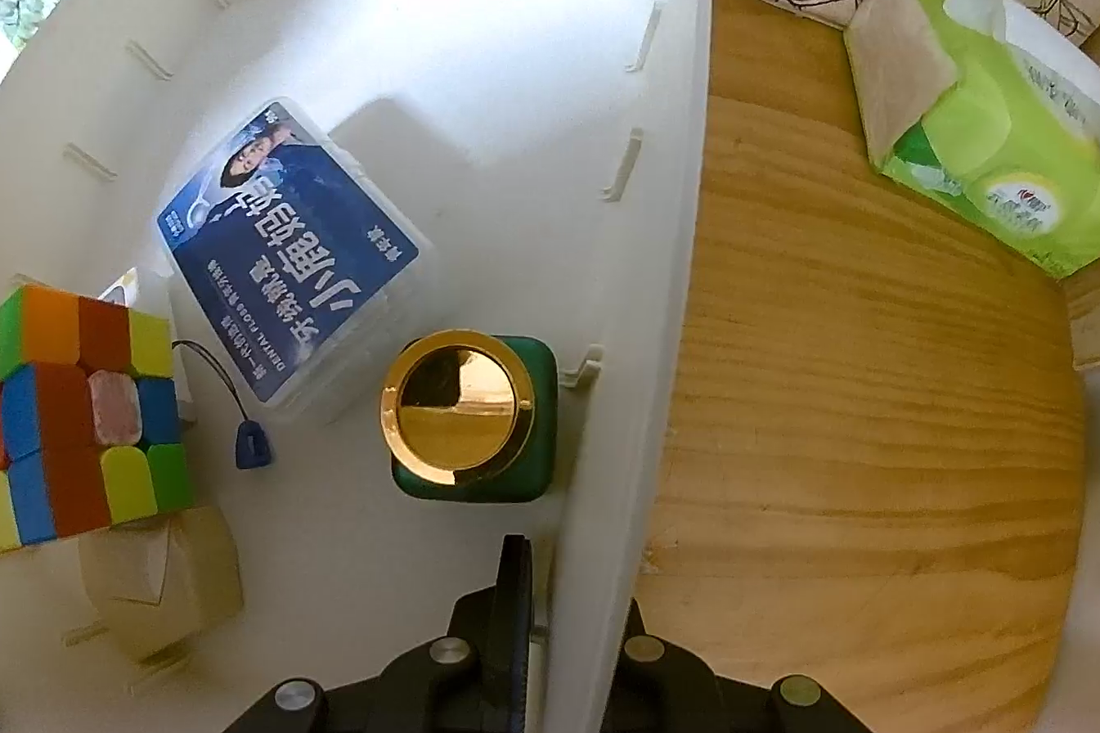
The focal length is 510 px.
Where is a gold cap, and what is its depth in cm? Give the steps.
Location: (469, 415)
Edge pixels: (457, 330), (457, 485)
Size in the image = 485 − 330 = 155 px
Actual size ≈ 3.3 cm
Depth = focal length × actual size / size in the image = 510 × 3.3 / 155 = 10.9 cm
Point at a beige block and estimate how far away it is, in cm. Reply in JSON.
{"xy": [163, 577], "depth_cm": 10.9}
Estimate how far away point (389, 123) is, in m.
0.151
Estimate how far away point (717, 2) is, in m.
0.163
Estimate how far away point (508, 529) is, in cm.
13.9
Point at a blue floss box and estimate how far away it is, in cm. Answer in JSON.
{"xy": [297, 251], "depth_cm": 11.0}
